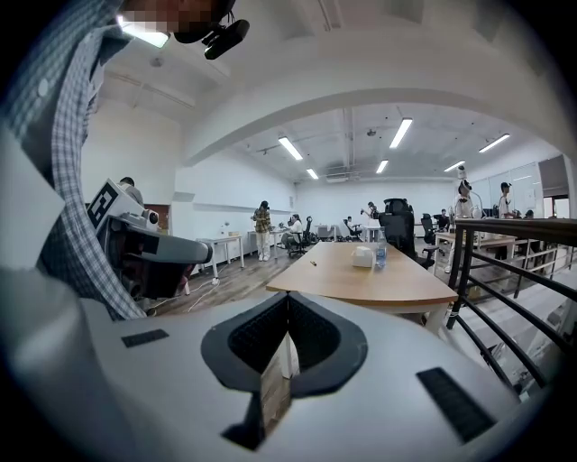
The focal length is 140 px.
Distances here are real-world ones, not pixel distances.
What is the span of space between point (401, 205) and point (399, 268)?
82.7cm

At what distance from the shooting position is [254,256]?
3.997m

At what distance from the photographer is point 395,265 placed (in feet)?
2.247

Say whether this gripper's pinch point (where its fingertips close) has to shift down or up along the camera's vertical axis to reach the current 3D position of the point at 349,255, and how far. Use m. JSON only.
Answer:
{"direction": "down", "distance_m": 0.154}

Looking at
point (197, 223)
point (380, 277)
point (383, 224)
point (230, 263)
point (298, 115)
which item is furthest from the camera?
point (230, 263)

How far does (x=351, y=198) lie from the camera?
19.014 ft

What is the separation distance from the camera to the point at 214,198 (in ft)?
9.370

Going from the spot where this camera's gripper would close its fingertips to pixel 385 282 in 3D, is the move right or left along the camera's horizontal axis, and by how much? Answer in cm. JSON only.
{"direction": "right", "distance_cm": 44.3}

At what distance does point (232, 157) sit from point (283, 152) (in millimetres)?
1734

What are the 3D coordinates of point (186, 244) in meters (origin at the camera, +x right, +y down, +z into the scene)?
(-0.117, 0.018, 0.134)

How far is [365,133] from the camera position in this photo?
10.713ft

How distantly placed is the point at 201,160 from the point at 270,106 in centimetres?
153.1

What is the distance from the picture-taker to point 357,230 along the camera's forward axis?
5460 mm

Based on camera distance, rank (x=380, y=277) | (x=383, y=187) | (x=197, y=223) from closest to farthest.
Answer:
1. (x=380, y=277)
2. (x=197, y=223)
3. (x=383, y=187)

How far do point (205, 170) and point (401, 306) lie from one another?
138.23 inches

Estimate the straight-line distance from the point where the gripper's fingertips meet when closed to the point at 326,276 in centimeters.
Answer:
62.0

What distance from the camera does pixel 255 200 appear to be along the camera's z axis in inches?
165.54

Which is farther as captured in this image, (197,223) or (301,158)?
(301,158)

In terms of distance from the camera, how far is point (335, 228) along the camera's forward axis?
5762 millimetres

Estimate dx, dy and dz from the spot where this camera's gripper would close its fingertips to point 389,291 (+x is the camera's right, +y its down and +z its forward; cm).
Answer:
(41.2, 19.5, 34.0)

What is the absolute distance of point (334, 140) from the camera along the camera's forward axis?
3.593 meters

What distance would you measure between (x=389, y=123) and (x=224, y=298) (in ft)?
17.538

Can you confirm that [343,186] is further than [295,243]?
Yes

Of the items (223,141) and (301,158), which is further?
(301,158)

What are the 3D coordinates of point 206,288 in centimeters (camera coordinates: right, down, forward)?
(-135.0, 97.6, 195.5)

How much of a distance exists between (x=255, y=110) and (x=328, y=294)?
182.0 cm

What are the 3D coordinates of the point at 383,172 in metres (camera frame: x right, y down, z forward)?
(4.148, -2.469, 5.024)
